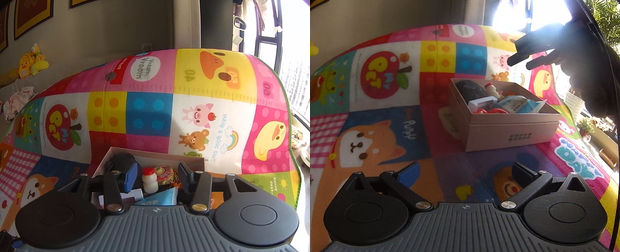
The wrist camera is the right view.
1. Give me the depth of the open cardboard box at (504,132).
Around 22.5 cm.
2. At what distance from the camera does the blue packet at (517,104) appear?
Around 26.4 cm.
3. is the red cap at (488,85) behind the colourful play mat at (387,126) depth-wise
Answer yes or no.
Yes.
4. Looking at this photo, would you say the spot at pixel (415,129) is nearer to the camera than the spot at pixel (491,115)? Answer yes or no.
No.
